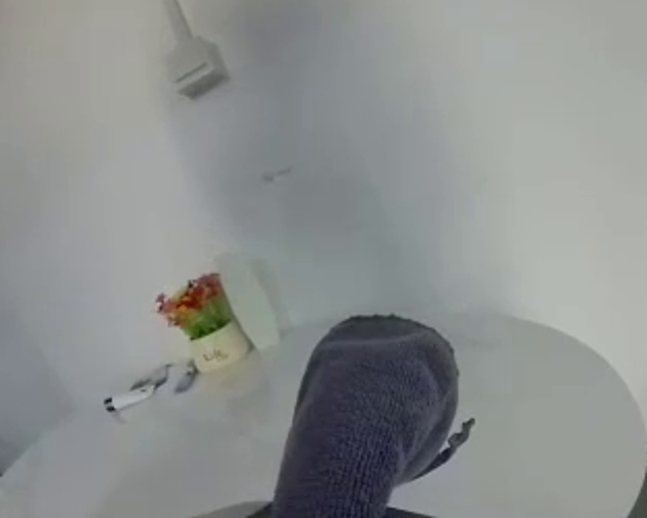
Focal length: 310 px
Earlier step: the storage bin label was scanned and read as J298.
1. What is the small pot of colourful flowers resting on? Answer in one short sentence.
The flower pot is resting on the white table.
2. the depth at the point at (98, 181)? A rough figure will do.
68 cm, roughly.
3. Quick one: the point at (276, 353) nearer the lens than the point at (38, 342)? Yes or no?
Yes.
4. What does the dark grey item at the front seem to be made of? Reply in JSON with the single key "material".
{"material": "fabric"}
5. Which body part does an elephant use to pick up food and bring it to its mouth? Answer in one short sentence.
An elephant uses its trunk to pick up food.
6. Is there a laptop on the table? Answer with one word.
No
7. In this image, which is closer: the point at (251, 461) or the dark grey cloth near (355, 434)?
The dark grey cloth near (355, 434).
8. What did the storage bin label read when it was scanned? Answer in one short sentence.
The storage bin label read J298.
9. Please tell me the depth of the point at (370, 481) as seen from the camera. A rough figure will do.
It's roughly 7 cm from the lens.
